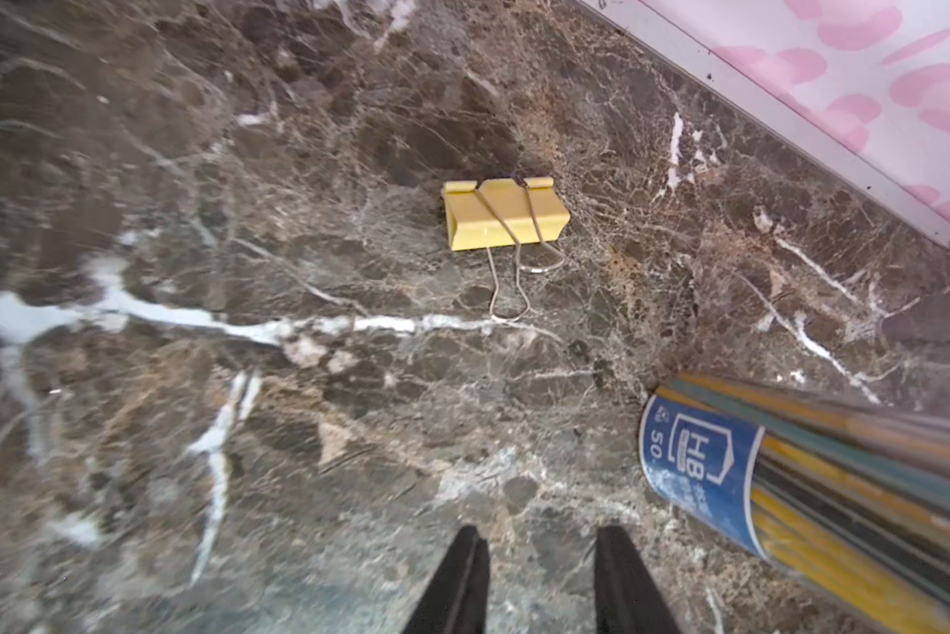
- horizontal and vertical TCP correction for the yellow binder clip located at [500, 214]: Left by 0.02m, up by 0.03m
